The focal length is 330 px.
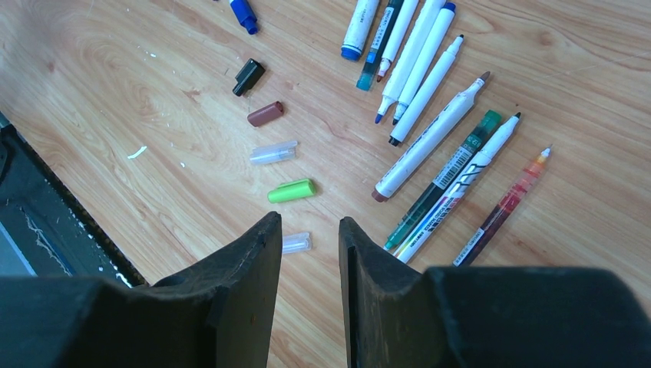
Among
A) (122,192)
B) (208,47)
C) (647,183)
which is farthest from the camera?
(122,192)

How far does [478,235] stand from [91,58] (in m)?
0.460

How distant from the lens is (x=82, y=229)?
40.8 centimetres

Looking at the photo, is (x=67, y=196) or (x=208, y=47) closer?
(x=208, y=47)

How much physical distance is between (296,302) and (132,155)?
24.8cm

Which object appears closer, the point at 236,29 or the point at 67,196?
the point at 236,29

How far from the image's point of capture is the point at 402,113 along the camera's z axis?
0.764 ft

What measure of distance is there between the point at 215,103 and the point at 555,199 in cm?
28.3

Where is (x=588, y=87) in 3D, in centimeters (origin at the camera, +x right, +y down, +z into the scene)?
(15.7, -5.6, 19.3)

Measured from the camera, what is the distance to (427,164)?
0.762ft

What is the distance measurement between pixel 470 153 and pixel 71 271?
0.483m

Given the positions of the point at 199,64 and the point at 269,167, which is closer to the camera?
the point at 269,167

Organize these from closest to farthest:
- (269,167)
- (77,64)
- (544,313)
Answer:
(544,313) → (269,167) → (77,64)

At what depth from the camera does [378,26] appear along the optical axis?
0.804 feet

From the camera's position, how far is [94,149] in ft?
1.294

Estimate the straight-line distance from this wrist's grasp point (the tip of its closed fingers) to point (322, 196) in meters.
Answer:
0.118

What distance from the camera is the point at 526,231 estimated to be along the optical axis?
0.681 ft

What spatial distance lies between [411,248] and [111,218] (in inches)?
13.61

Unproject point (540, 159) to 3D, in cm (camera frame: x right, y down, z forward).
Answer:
(13.2, -1.4, 19.8)

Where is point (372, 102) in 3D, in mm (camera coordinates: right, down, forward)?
(38, -60, 248)

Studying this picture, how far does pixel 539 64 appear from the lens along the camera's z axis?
0.665ft

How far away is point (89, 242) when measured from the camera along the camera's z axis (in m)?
0.403

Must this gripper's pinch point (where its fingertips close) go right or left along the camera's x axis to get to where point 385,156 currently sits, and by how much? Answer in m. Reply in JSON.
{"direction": "right", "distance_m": 0.053}

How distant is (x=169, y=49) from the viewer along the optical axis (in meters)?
0.339

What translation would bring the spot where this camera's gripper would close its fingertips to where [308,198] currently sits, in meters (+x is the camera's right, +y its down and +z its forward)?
(-0.006, -0.004, 0.123)

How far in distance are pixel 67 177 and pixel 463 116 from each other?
46.9cm

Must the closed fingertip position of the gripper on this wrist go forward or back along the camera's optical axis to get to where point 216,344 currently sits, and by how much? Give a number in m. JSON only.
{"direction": "back", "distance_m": 0.088}
